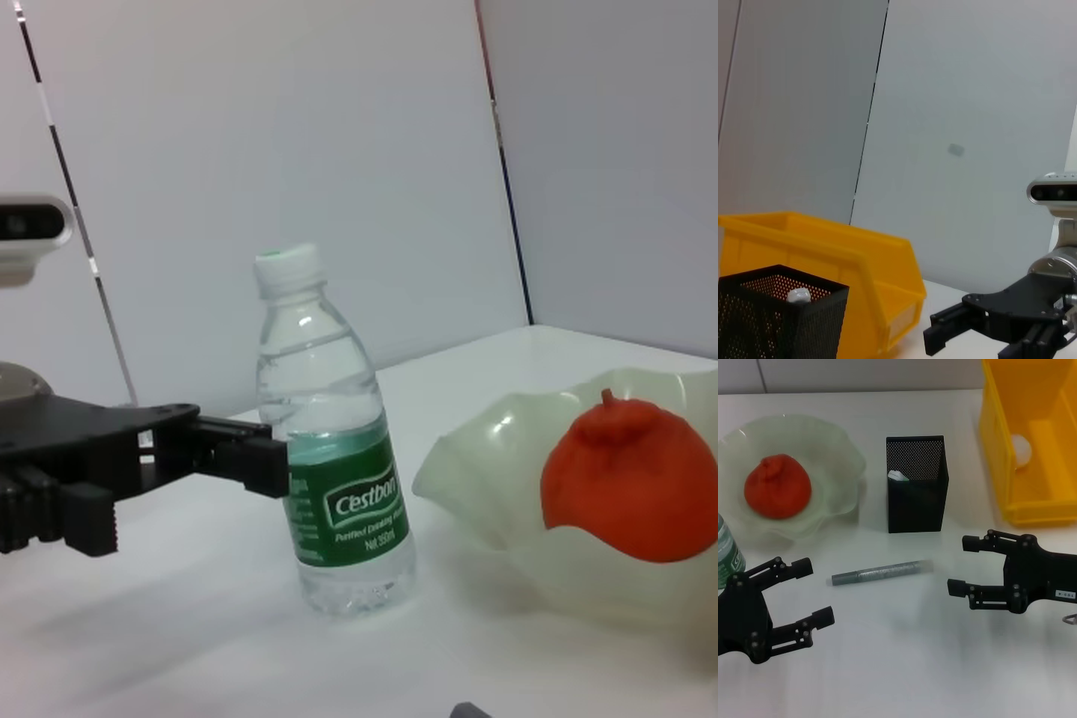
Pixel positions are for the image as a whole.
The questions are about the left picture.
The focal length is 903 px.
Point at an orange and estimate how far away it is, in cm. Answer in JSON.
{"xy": [638, 479], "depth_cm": 42.2}
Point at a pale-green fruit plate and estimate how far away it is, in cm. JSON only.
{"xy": [496, 465], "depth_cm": 49.8}
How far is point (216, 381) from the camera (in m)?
0.850
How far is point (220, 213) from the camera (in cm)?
81.7
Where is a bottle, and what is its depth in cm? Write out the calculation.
Position in the image: (339, 479)
Opposite edges: (281, 251), (371, 609)
Apparent size = √((371 − 281)² + (609 − 251)²) = 369 px
Real size ≈ 17.6 cm
Distance = focal length × real size ÷ apparent size = 903 × 17.6 ÷ 369 = 43.1 cm
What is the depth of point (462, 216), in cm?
89.3
